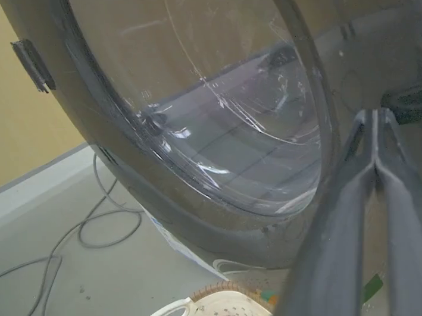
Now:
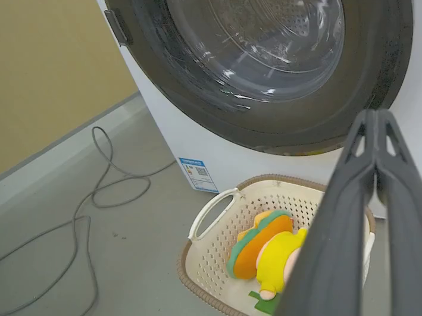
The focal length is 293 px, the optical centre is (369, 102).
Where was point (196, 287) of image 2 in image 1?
out of view
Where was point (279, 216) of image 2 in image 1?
out of view
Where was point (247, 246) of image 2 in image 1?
out of view
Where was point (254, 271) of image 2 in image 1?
out of view
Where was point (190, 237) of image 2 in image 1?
out of view
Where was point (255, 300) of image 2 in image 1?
out of view
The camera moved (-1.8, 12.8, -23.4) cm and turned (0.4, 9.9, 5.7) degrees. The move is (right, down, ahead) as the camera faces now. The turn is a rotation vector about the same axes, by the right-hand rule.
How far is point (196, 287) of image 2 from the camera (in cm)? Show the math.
In image 1: out of view, so can't triangulate
Depth by eye ≈ 41.7 cm
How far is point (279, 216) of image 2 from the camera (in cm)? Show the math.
In image 1: out of view, so can't triangulate
Depth by eye ≈ 59.9 cm
